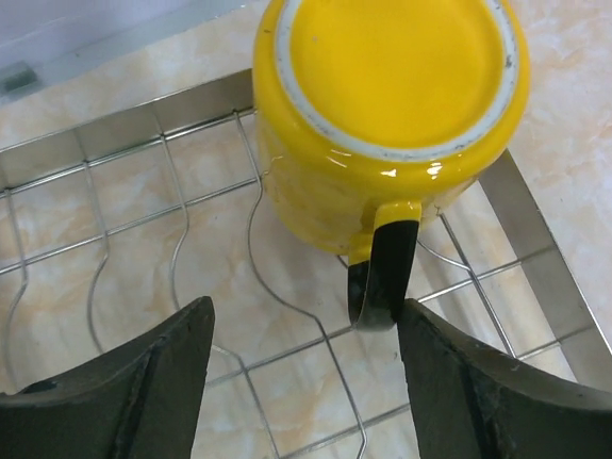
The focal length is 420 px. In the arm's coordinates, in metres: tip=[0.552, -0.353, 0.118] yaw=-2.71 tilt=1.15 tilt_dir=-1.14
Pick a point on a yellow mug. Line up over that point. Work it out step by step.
Yellow mug: at (389, 100)
Where the gripper would land: (306, 333)
Gap right in the picture ≈ 0.023 m
Gap up in the picture ≈ 0.050 m
Picture right, in the arm's axes = (cos(yaw), sin(yaw)) = (cos(-2.71), sin(-2.71)) = (-0.908, -0.418)
Picture up, in the arm's axes = (-sin(yaw), cos(yaw)) = (0.418, -0.908)
Move = gap right * picture right + gap up * picture up = 0.023 * (-0.908, -0.418) + 0.050 * (0.418, -0.908) = (0.000, -0.055) m
New position = tip + move = (0.552, -0.353) + (0.000, -0.055) = (0.552, -0.408) m
Distance to move = sqrt(0.000^2 + (-0.055)^2) = 0.055 m
Lined up before moving (within 0.02 m)? 0.055 >= 0.02, so no
